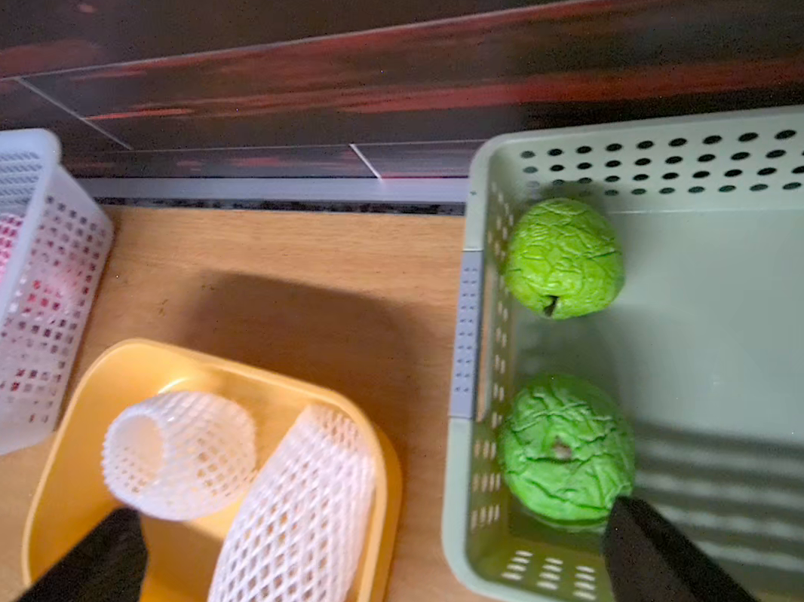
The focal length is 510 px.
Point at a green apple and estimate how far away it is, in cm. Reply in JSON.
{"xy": [566, 260], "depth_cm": 26.5}
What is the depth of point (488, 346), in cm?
28.3
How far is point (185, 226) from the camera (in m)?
0.466
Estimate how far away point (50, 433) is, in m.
0.441
